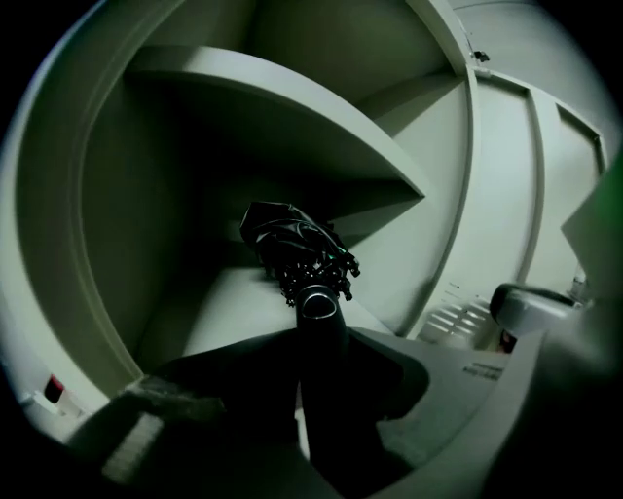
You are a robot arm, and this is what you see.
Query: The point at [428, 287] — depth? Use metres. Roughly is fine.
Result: 0.15 m
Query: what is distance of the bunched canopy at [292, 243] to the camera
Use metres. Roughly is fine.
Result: 0.11 m
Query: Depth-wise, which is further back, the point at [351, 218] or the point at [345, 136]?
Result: The point at [351, 218]
